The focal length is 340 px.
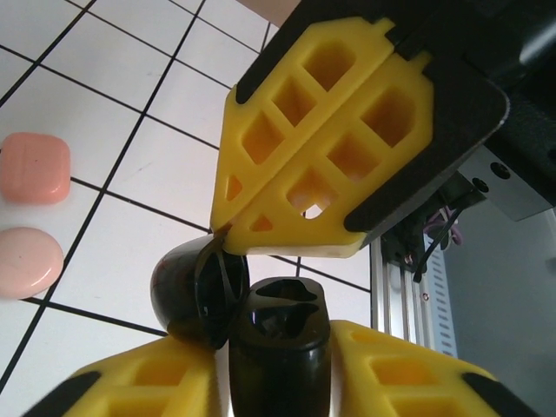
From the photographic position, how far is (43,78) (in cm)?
31.2

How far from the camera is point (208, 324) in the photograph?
0.068m

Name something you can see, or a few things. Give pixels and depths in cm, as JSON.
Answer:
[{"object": "lid", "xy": [191, 290], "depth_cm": 6.6}]

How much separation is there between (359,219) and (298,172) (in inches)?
0.72

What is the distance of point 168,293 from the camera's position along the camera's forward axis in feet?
0.224

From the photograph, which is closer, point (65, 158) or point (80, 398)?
point (80, 398)

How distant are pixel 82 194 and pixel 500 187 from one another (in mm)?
292

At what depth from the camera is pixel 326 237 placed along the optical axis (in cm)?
7.9

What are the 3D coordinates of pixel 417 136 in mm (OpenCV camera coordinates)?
(29, -15, 70)

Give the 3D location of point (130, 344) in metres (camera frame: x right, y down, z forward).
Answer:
(-0.108, 0.100, 0.254)

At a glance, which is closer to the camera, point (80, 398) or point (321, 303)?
point (80, 398)

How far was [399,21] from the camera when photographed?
0.237 feet

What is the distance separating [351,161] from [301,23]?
0.035 m

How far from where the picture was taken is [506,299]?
53.0cm

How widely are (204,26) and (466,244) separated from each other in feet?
1.683

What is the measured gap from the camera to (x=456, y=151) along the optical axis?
6.7 cm

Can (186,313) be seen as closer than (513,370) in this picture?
Yes

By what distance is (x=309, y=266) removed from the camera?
36.9 centimetres
